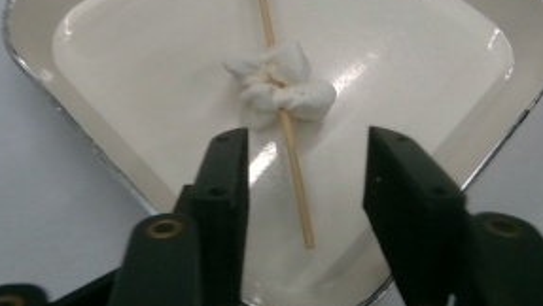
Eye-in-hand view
What distance separates the wooden skewer located at (296, 170) from the camera in inches?
about 5.1 in
What distance separates the white tray located at (472, 133) from the camera in inches?
about 5.6 in
What distance separates the spot at pixel (277, 123) from the camera in inches?
about 5.5 in
What distance separates the spot at pixel (222, 170) from the camera in inches?
about 3.2 in
